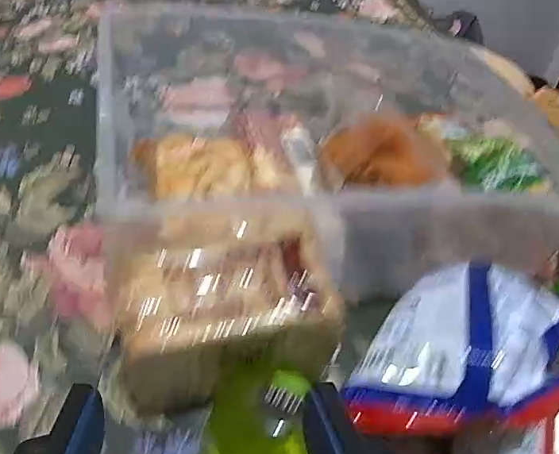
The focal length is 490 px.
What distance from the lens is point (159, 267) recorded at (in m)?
0.158

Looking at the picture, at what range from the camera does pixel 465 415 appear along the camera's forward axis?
138mm

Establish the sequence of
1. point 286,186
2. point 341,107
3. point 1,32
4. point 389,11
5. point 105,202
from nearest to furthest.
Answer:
point 105,202 → point 286,186 → point 341,107 → point 1,32 → point 389,11

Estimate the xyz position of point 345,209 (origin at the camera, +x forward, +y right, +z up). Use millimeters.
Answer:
(172, 24, 6)

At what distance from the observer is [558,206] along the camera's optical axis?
0.693 ft

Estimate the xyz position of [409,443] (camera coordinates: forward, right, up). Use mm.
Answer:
(176, 54, -84)

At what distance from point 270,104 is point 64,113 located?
13.6 centimetres

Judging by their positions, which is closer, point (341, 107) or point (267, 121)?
point (267, 121)

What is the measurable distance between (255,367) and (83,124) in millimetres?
194

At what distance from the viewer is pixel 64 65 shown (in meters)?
0.315

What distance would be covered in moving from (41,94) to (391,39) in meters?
0.233

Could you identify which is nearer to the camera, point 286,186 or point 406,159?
point 406,159

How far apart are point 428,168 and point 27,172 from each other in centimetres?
20.5

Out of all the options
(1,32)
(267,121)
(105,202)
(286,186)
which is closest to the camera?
(105,202)

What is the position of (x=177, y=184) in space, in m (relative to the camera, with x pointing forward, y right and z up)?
(0.207, -0.044, 0.019)

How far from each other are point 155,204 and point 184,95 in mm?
184

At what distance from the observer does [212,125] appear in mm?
300

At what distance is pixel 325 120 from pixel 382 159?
13.1 centimetres

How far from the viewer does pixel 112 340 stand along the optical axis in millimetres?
196

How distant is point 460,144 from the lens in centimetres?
26.9

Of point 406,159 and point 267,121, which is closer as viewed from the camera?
point 406,159

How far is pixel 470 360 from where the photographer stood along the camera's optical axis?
146 mm

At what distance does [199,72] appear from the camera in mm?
284
